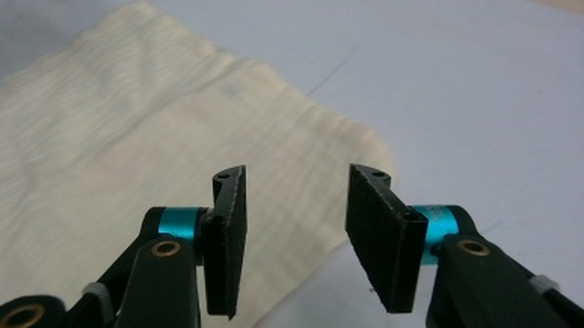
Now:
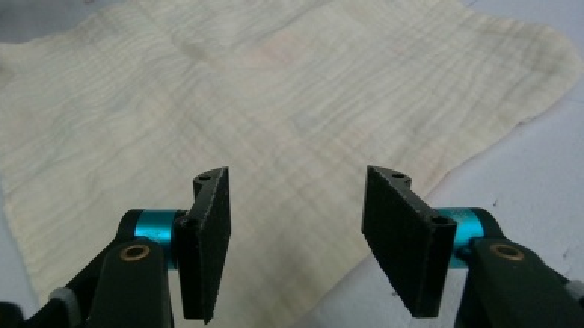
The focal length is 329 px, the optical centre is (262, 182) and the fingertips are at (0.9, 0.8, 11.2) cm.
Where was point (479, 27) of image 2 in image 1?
[313, 125]
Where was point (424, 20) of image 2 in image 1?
[265, 116]
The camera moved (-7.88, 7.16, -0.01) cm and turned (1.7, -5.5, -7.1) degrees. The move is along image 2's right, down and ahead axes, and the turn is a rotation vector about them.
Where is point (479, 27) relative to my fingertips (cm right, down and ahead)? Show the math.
Match in image 1: (313, 125)
Lens distortion: small
With the camera's turn undone = (313, 125) rotated by (-1.7, 5.5, 7.1) degrees = (352, 143)
Shift in x = 352 − 479 = -127 px
Pixels from centre = 352 − 262 = 90 px
Depth = (focal length × move right − pixels from centre × move ahead) ÷ shift = (329 × (-7.88) − 90 × (-0.01)) ÷ (-127) = (-2592.52 − (-0.9)) ÷ (-127) = -2591.62 ÷ (-127) = 20.4 cm
Right of the camera ≈ 13.6 cm
Down from the camera ≈ -9.7 cm
From the fingertips = (right, down, depth) − fingertips = (13.6, -9.7, 20.4) − (0.9, 0.8, 11.2) = (12.7, -10.5, 9.2) cm
If I closed now, would that point be between the fingertips? no
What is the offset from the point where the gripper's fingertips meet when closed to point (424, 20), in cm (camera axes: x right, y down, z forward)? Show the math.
Match in image 1: (265, 116)
Lens distortion: small
With the camera's turn undone = (265, 116) rotated by (-1.7, 5.5, 7.1) degrees = (304, 129)
Shift in x = 304 − 424 = -120 px
Pixels from centre = 304 − 262 = 42 px
Depth = (focal length × move right − pixels from centre × move ahead) ÷ shift = (329 × (-7.88) − 42 × (-0.01)) ÷ (-120) = (-2592.52 − (-0.42)) ÷ (-120) = -2592.1 ÷ (-120) = 21.6 cm
Right of the camera ≈ 10.8 cm
Down from the camera ≈ -10.7 cm
From the fingertips = (right, down, depth) − fingertips = (10.8, -10.7, 21.6) − (0.9, 0.8, 11.2) = (9.9, -11.5, 10.4) cm
If I closed now, would that point be between the fingertips? no
